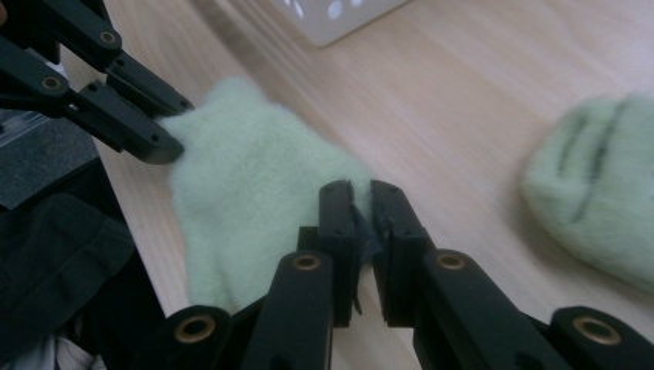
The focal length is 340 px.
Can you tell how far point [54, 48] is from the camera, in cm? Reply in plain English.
Roughly 13.8 centimetres.
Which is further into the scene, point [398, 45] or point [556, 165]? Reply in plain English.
That would be point [398, 45].
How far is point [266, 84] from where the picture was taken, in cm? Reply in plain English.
Point [266, 84] sits about 18.9 centimetres away.
